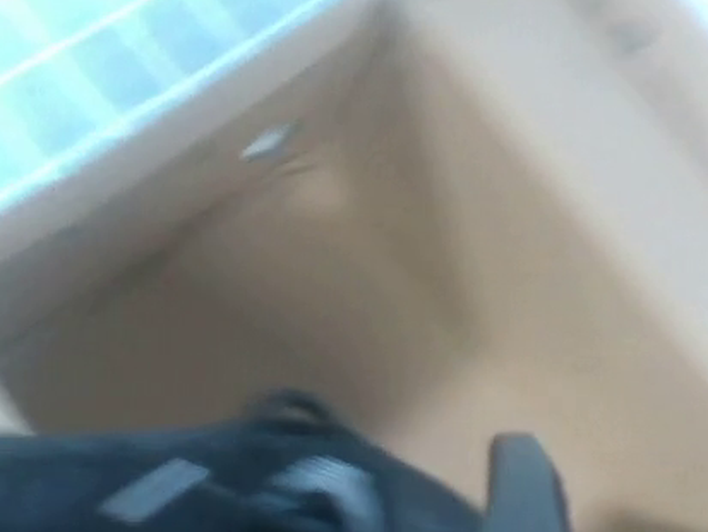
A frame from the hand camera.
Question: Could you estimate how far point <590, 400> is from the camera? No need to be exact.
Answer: 49 cm

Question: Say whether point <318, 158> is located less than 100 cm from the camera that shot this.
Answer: yep

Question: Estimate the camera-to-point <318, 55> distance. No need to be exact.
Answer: 44 cm

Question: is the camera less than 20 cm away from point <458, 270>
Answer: nope

